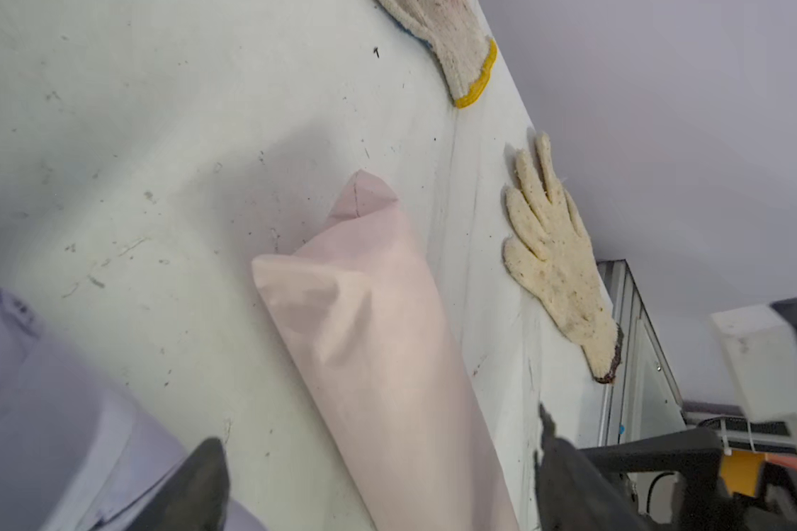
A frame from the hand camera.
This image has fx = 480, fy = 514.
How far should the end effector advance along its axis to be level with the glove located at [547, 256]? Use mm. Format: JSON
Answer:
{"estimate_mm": 256}
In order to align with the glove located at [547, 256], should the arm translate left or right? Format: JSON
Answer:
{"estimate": "right"}
